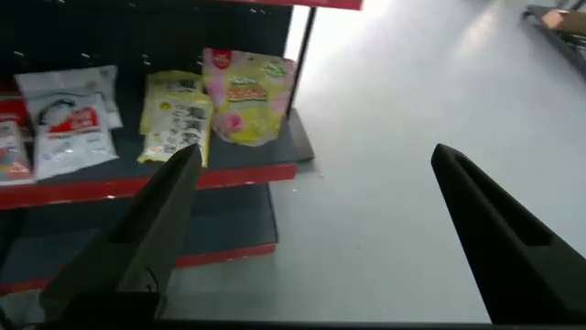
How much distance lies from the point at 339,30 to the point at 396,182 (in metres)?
0.991

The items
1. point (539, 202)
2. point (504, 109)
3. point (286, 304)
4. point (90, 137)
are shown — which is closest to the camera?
point (90, 137)

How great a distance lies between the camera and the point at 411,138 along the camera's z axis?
4.887 ft

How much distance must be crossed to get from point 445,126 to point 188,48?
1.363m

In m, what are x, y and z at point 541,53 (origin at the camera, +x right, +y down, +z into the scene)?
(1.806, -0.821, 2.209)

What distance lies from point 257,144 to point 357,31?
4.657 feet

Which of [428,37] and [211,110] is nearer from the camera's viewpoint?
[211,110]

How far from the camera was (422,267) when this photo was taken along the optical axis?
1.146 metres

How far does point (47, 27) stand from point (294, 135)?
0.890m

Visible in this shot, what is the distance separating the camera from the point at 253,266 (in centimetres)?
101.5

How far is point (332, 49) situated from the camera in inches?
66.10

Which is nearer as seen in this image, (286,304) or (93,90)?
(93,90)

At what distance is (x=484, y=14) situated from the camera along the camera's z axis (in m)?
2.279

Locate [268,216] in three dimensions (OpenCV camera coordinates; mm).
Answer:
(-85, 174, 1033)

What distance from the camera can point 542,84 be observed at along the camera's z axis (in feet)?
6.613

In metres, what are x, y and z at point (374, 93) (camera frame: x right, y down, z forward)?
(0.427, -0.378, 1.588)

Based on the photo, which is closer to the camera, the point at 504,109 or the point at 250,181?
the point at 250,181

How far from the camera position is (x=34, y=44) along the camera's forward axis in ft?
2.096

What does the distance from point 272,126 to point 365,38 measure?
4.568 feet

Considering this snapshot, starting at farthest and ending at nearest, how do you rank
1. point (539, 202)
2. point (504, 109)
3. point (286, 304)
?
point (504, 109) → point (539, 202) → point (286, 304)

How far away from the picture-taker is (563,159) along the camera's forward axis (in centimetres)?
167.1

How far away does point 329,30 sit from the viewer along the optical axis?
5.744 ft

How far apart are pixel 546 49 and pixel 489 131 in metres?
1.213
